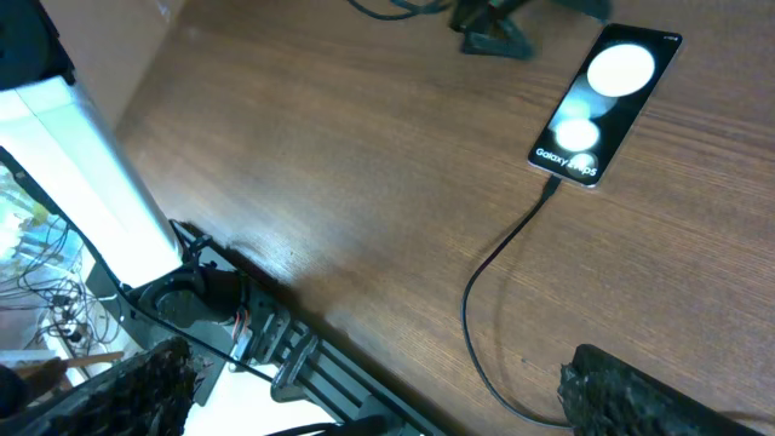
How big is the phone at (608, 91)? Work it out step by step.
Physical size ≈ 16.8 cm
Opposite edges: (559, 174), (646, 29)
Size in the image = sqrt((646 - 559)^2 + (174 - 29)^2) = 169 px
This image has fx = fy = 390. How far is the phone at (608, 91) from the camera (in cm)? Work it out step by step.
Depth = focal length * physical size / size in the image = 390 * 16.8 / 169 = 38.8 cm
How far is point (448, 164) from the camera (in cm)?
44.2
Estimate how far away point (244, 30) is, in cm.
70.1
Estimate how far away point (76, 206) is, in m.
0.273
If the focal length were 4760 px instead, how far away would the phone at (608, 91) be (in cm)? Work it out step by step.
Depth = focal length * physical size / size in the image = 4760 * 16.8 / 169 = 473.2 cm
